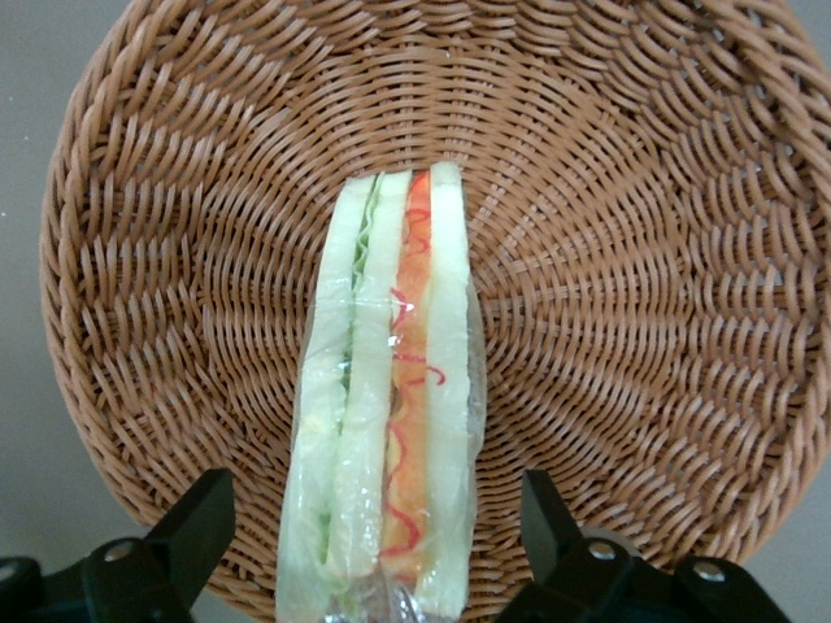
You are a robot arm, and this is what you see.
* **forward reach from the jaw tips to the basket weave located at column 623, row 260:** 5.4cm
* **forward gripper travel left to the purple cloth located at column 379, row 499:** no purple cloth in this image
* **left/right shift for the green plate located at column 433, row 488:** not in view
